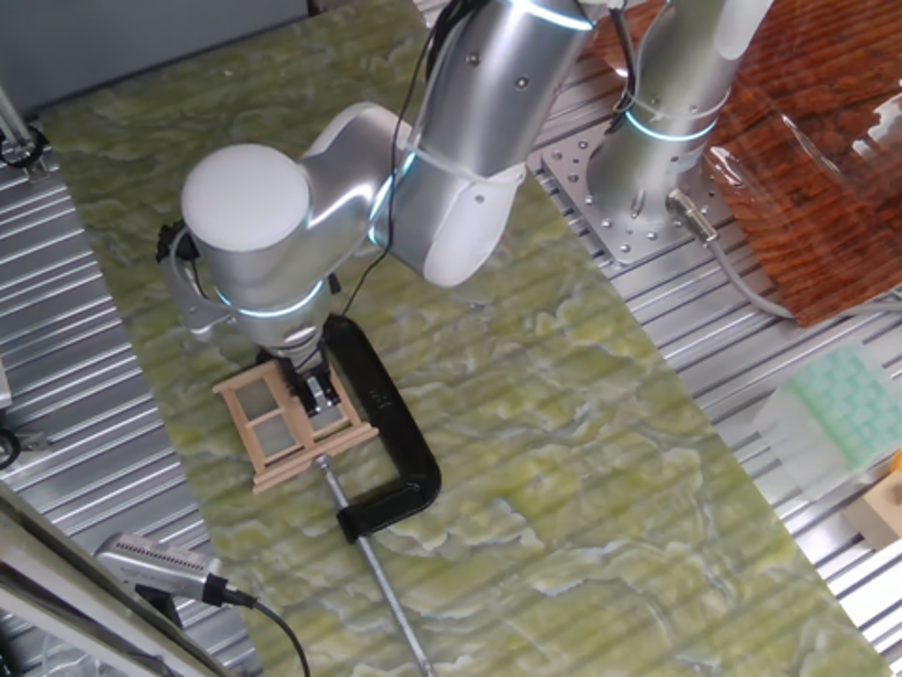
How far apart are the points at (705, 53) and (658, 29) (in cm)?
7.0
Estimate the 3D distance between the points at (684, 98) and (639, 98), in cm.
6.1
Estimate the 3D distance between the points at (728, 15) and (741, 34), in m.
0.048
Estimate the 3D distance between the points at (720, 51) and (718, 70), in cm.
3.3
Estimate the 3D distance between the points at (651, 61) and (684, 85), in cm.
4.9
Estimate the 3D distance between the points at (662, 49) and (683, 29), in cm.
4.3
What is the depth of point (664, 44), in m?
0.986
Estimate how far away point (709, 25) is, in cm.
92.3
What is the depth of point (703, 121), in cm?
106.5
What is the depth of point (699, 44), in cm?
95.3
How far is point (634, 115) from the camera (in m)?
1.091
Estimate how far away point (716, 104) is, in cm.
104.8
